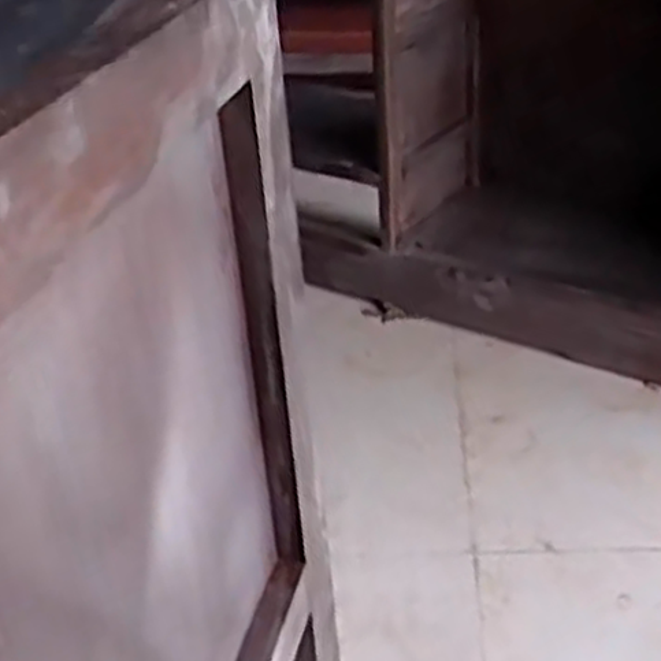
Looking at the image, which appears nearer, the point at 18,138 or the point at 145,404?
the point at 18,138

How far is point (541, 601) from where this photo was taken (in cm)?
118.5

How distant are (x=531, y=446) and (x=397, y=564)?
0.967ft

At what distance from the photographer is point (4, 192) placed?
0.265 meters

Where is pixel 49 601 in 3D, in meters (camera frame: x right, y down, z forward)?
(-0.094, 0.091, 0.343)

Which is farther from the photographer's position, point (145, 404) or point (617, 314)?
point (617, 314)

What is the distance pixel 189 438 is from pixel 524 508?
963mm

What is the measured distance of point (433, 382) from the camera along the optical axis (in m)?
1.584

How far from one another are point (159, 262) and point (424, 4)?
129.8 centimetres

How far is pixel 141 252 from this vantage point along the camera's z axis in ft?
1.265

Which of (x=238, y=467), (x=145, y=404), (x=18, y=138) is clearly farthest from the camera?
(x=238, y=467)

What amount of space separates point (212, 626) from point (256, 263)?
184 millimetres

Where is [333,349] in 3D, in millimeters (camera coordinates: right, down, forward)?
(6, 32, 1712)

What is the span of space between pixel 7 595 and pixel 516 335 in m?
1.368

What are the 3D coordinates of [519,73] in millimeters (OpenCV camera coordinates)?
(346, -472, 1737)

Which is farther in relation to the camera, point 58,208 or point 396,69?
point 396,69

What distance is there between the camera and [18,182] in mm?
271

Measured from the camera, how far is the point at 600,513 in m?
1.329

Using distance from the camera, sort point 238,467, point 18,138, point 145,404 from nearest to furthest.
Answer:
1. point 18,138
2. point 145,404
3. point 238,467

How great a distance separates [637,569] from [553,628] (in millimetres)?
139

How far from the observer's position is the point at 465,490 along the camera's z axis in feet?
4.513

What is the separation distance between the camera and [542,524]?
130.5 cm

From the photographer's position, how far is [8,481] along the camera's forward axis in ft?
1.022
